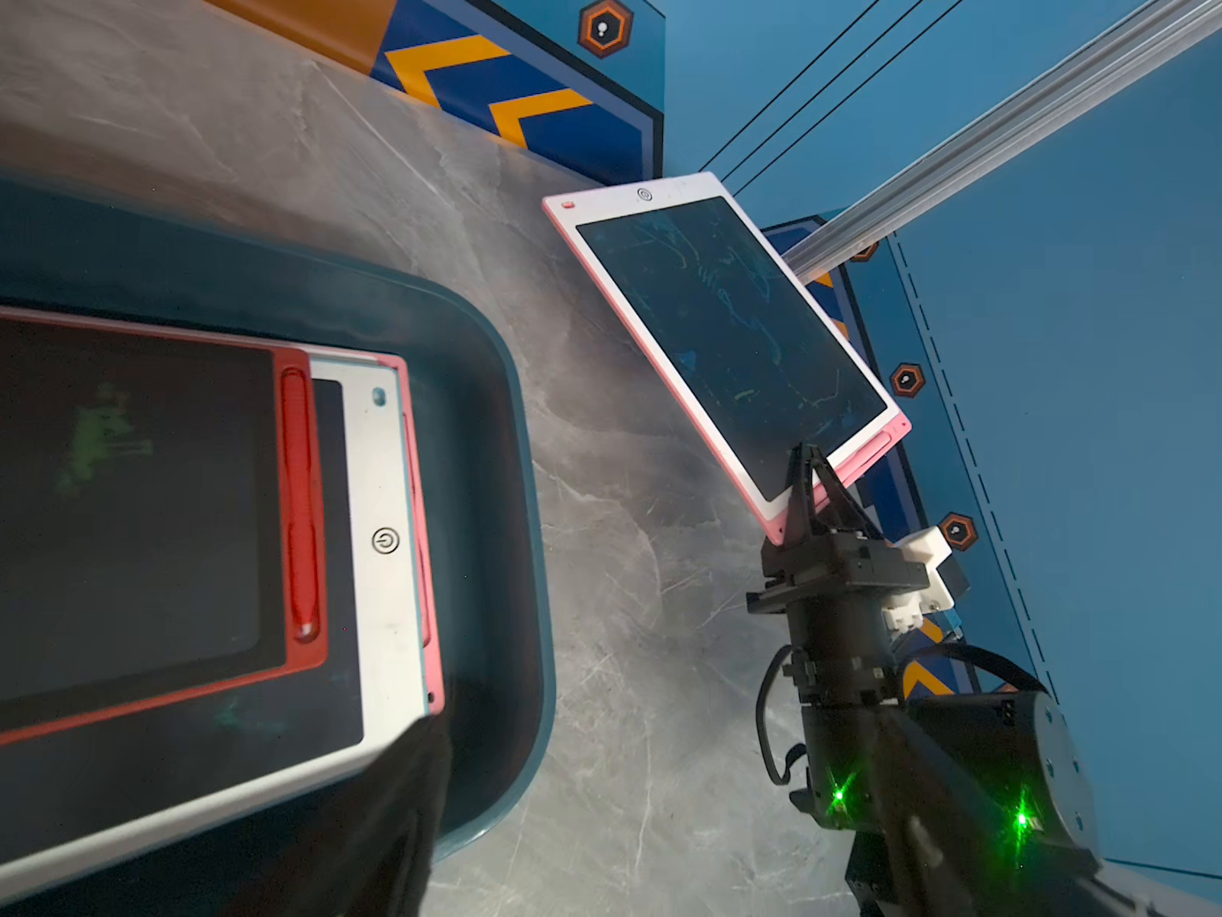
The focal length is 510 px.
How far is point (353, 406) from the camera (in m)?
0.274
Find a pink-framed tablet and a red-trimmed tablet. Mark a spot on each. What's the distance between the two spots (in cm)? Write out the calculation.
Pink-framed tablet: at (757, 364), depth ≈ 39.4 cm
Red-trimmed tablet: at (136, 562), depth ≈ 20.0 cm
Gap across the image ≈ 29.6 cm
Depth gap = 39.4 − 20.0 = 19.4 cm
Distance = √(gap across the image² + depth gap²) = √(29.6² + 19.4²) = 35.4 cm
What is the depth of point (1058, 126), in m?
0.581
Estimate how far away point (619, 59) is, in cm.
43.4
